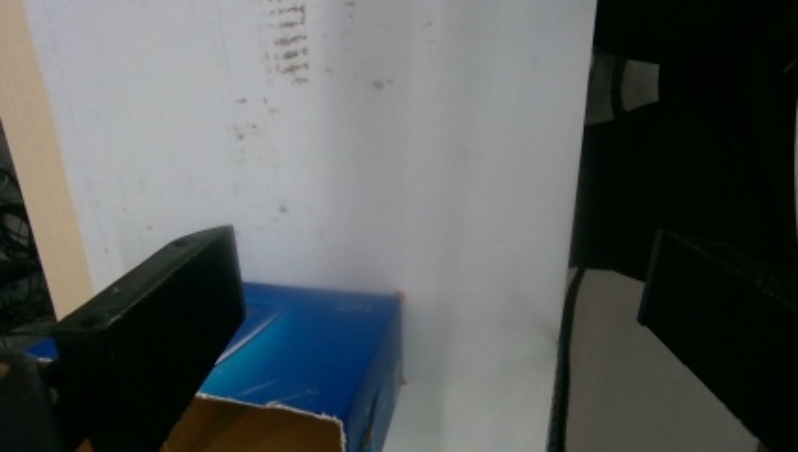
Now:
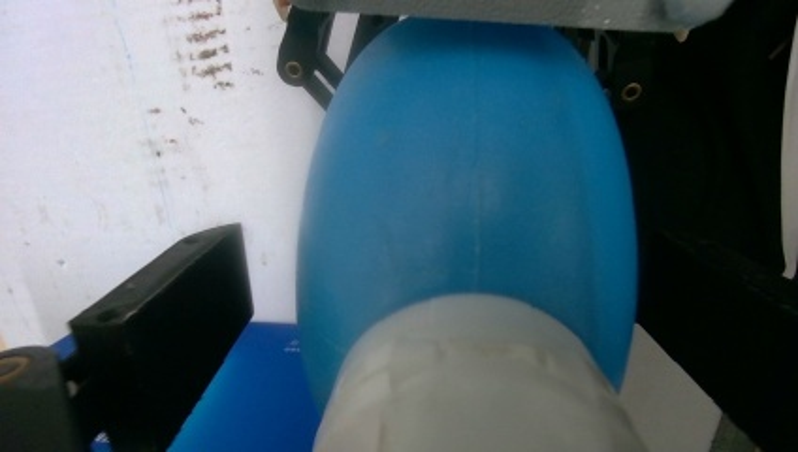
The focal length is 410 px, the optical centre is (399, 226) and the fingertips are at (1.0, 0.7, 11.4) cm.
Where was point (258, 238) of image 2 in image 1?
[317, 213]
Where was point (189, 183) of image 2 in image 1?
[263, 163]
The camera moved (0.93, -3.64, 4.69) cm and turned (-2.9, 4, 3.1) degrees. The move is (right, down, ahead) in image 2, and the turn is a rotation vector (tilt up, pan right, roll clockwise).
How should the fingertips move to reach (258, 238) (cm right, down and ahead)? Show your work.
In image 1: (317, 213)
Lens distortion: small
Without the rotation = (317, 213) rotated by (2.9, -4, -3.1) degrees = (285, 197)
Parallax in y = 197 - 238 = -41 px
Pixels from centre = 197 - 226 = -29 px
Depth = (focal length * move down - pixels from centre * move ahead) / parallax = (410 * (-3.64) - (-29) * 4.69) / (-41) = (-1492.4 - (-136.01)) / (-41) = -1356.39 / (-41) = 33.1 cm
Right of the camera = (x - centre x) * depth / focal length = (258 - 399) * 33.1 / 410 = -11.4 cm
Down from the camera = (y - centre y) * depth / focal length = (238 - 226) * 33.1 / 410 = 1.0 cm
From the fingertips = (right, down, depth) - fingertips = (-11.4, 1.0, 33.1) - (1.0, 0.7, 11.4) = (-12.4, 0.3, 21.7) cm
Is that point where the fingertips would close? no
